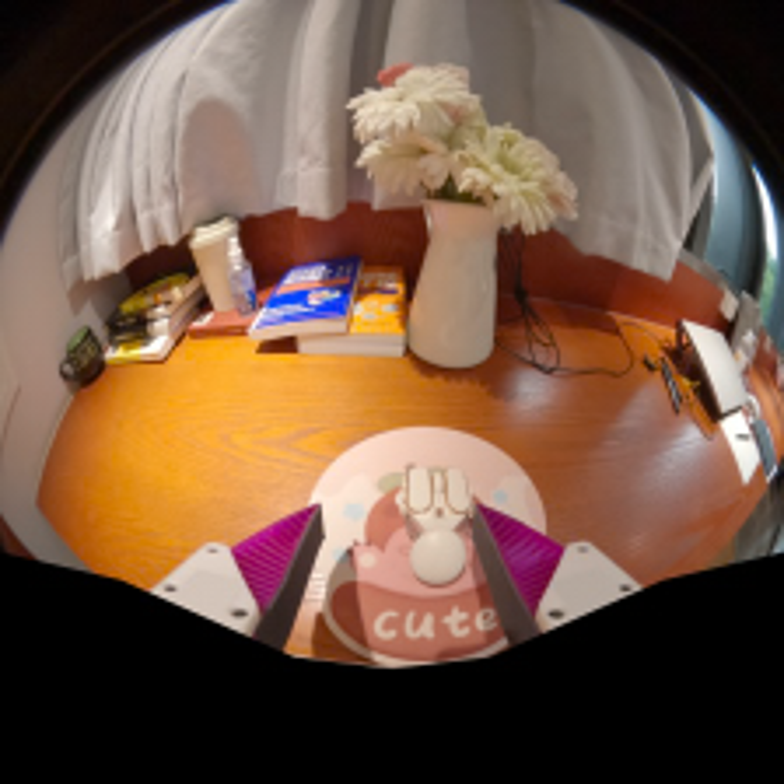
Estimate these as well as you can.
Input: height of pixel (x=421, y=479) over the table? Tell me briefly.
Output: Its height is 2.8 centimetres.
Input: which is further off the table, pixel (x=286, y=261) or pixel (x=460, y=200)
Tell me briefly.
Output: It's pixel (x=460, y=200).
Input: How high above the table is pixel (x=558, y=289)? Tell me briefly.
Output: It's 3.2 centimetres up.
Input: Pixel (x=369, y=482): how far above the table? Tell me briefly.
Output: It's 0.0 centimetres up.
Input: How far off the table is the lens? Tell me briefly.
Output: The camera is at 27.2 centimetres.
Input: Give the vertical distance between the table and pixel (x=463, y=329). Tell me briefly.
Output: Its height is 6.0 centimetres.
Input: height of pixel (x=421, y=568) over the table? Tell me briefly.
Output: It's 1.9 centimetres up.
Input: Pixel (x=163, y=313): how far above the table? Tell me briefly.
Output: Its height is 6.7 centimetres.
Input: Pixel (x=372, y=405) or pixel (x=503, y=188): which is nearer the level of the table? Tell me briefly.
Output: It's pixel (x=372, y=405).
